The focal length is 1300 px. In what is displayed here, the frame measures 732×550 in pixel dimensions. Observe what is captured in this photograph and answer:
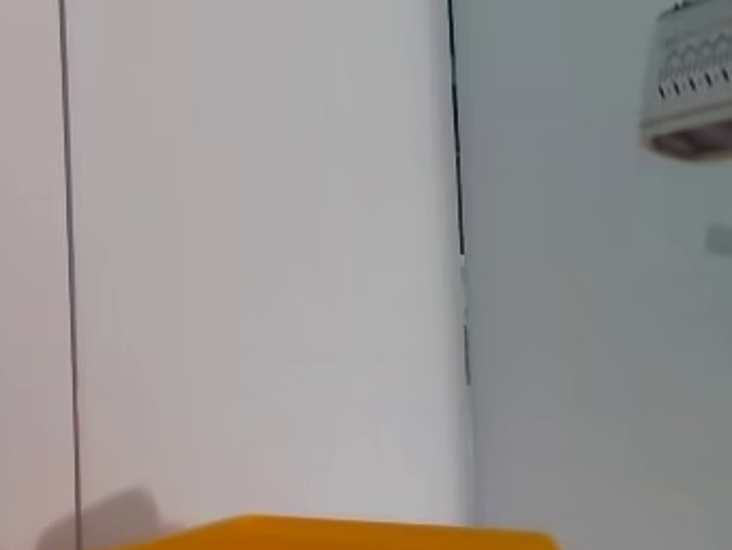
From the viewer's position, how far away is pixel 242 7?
756mm

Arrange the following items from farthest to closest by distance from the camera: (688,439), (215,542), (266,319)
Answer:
(688,439), (266,319), (215,542)

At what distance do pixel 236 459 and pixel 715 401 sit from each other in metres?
0.344

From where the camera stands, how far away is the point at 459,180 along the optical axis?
3.191 feet

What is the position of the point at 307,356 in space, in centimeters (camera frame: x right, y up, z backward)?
(-3.5, -4.9, -78.8)

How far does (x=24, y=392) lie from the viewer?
0.598 meters

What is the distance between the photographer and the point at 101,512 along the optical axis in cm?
63.5

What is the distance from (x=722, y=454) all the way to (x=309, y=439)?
289mm

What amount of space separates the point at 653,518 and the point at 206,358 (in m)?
0.362

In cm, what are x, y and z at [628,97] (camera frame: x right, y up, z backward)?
(18.5, 12.6, -91.1)

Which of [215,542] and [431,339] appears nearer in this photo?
[215,542]

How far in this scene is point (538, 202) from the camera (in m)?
0.944

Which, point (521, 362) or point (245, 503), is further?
point (521, 362)

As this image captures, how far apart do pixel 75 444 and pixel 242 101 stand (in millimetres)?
229

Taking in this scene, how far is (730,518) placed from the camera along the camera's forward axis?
0.871 m

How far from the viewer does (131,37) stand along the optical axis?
673mm

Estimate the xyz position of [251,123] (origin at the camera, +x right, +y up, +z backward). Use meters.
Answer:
(-0.066, 0.088, -0.756)

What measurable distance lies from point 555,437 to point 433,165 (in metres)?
0.215

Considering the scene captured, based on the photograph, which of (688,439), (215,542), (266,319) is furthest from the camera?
(688,439)

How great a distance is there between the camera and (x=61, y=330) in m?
0.619

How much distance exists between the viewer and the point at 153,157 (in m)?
0.681

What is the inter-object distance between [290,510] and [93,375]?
18.2cm

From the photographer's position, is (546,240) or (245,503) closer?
(245,503)
